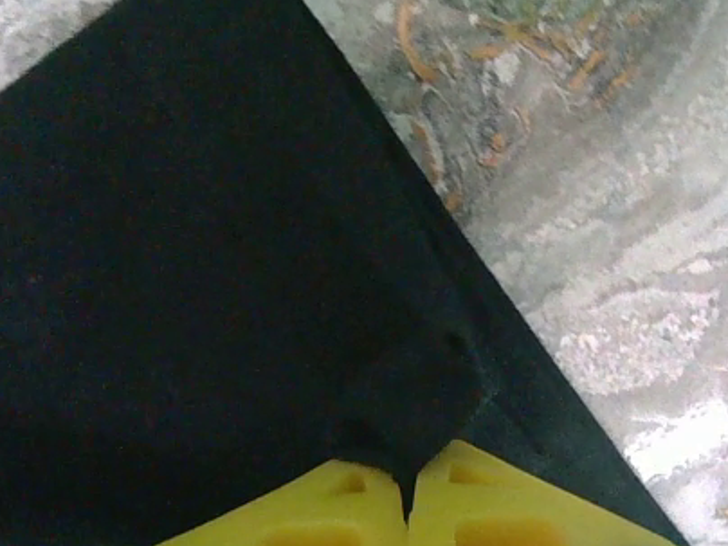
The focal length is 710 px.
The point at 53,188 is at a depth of 11.1 cm.
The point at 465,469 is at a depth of 8.5 cm.
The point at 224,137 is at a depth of 10.8 cm.
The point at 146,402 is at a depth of 11.5 cm.
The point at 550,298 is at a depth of 11.5 cm.
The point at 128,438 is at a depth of 11.6 cm.
